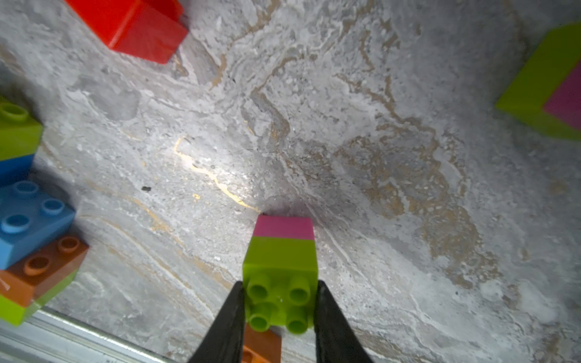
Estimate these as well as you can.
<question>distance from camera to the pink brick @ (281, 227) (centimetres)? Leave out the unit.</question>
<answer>10.6</answer>
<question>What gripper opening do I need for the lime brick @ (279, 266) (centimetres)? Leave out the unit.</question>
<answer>3.1</answer>
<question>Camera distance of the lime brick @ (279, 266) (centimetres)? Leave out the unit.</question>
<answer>8.3</answer>
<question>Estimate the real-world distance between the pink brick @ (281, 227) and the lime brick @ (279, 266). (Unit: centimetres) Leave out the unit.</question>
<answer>2.5</answer>
